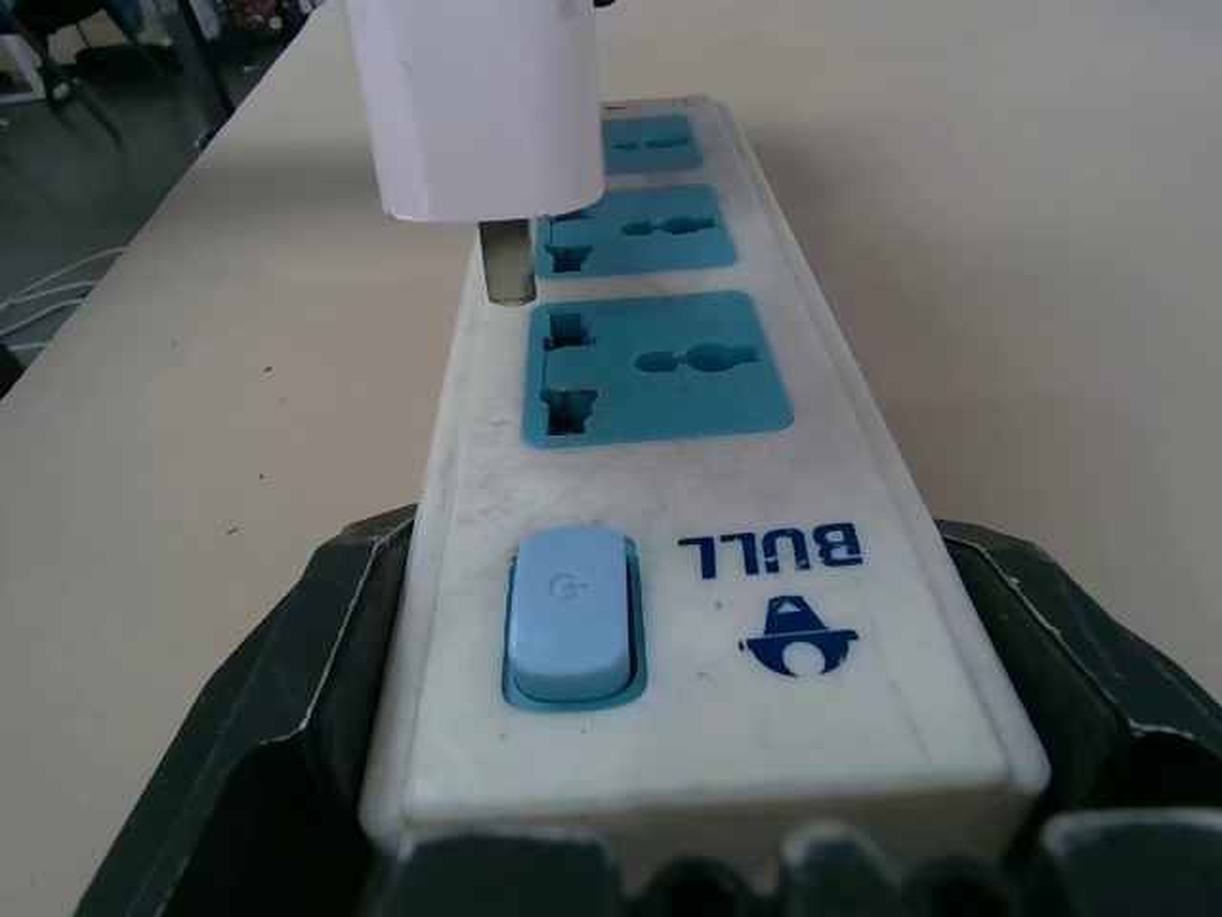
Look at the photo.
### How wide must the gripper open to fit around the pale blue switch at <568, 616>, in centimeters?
1.1 cm

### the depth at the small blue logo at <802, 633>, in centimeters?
6.7 cm

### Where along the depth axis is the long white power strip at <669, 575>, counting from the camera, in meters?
0.073 m

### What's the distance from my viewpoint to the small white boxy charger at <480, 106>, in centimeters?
7.5 cm

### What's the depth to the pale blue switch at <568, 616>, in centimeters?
6.8 cm

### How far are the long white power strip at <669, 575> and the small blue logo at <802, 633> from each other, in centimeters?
1.3 cm

